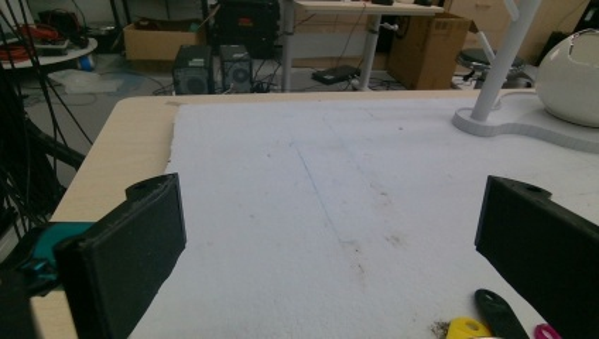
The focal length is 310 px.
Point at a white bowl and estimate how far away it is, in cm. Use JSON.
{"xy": [567, 84], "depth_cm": 38.7}
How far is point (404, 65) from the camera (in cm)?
240.5
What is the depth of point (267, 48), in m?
2.688
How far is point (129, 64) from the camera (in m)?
2.416
